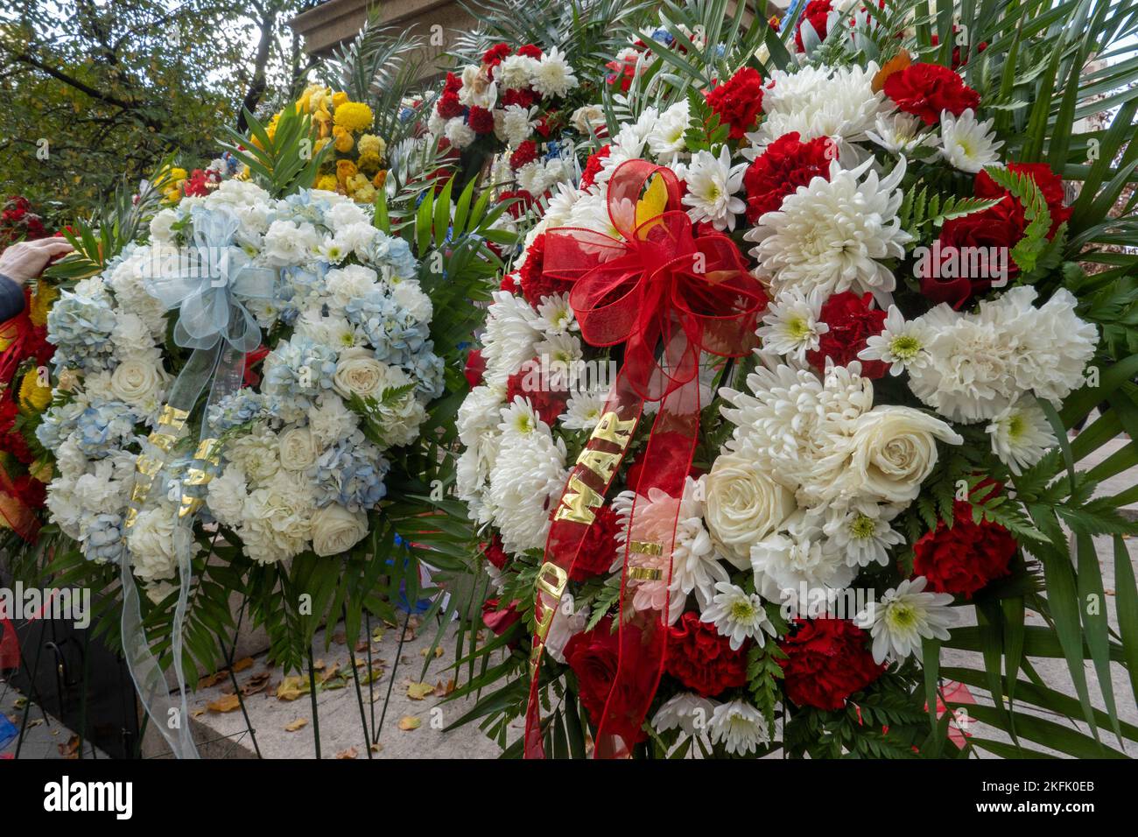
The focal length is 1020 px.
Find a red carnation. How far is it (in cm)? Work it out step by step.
Location: (826, 663)
Edge pixels: (783, 670), (872, 655)
Apparent size = sqrt((872 - 783)^2 + (670 - 655)^2) = 90 px
Physical size ≈ 6.8 cm
Depth = focal length * physical size / apparent size = 1020 * 6.8 / 90 = 77.1 cm
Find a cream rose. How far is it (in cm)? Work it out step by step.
Location: (743, 506)
Edge pixels: (738, 453), (748, 567)
Apparent size = sqrt((748 - 738)^2 + (567 - 453)^2) = 114 px
Physical size ≈ 8.7 cm
Depth = focal length * physical size / apparent size = 1020 * 8.7 / 114 = 77.8 cm
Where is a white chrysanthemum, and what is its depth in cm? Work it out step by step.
Location: (835, 234)
Edge pixels: (759, 265), (900, 204)
Apparent size = sqrt((900 - 759)^2 + (265 - 204)^2) = 154 px
Physical size ≈ 12.0 cm
Depth = focal length * physical size / apparent size = 1020 * 12.0 / 154 = 79.5 cm
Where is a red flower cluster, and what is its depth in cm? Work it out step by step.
Location: (990, 234)
Edge pixels: (929, 298), (1050, 170)
Apparent size = sqrt((1050 - 929)^2 + (298 - 170)^2) = 176 px
Physical size ≈ 13.5 cm
Depth = focal length * physical size / apparent size = 1020 * 13.5 / 176 = 78.2 cm
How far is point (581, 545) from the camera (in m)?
0.847
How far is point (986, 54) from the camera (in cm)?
86.9
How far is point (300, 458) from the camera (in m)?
1.174
